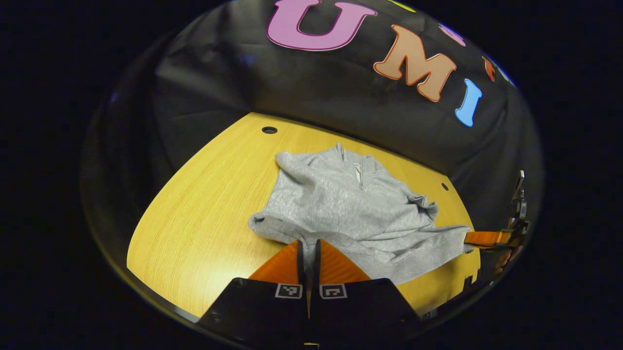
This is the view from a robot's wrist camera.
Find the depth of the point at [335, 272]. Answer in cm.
roughly 8.5 cm
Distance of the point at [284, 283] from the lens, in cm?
roughly 7.0 cm
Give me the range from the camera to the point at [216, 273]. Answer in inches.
roughly 6.7 in
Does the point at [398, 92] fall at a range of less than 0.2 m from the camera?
no
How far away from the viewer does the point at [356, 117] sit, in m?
roughly 0.479 m
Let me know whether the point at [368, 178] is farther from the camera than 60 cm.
no
